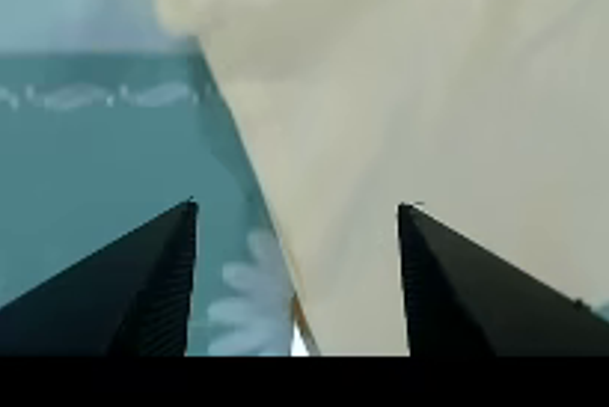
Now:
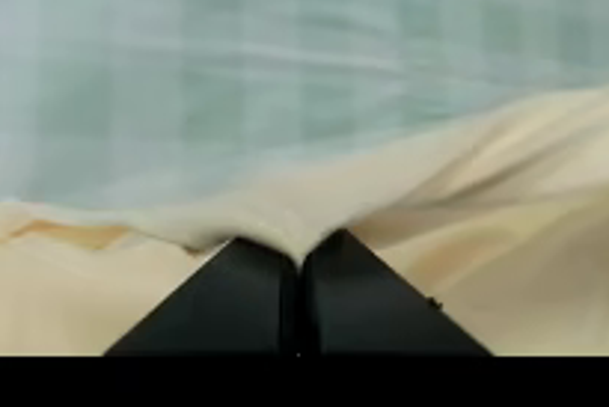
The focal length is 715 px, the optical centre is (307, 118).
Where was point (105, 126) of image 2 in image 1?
out of view
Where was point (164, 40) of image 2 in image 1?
out of view
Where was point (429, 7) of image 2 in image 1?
out of view
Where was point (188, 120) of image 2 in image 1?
out of view
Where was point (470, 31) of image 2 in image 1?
out of view
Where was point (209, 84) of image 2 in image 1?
out of view
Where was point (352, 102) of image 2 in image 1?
out of view
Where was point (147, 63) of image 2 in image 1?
out of view
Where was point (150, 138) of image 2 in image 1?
out of view
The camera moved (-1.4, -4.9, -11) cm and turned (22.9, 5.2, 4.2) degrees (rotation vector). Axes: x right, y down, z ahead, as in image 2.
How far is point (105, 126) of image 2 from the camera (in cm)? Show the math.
Match in image 1: out of view, so can't triangulate
Depth by eye ≈ 37.1 cm
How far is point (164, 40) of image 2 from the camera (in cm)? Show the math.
Match in image 1: out of view, so can't triangulate
Depth by eye ≈ 39.5 cm
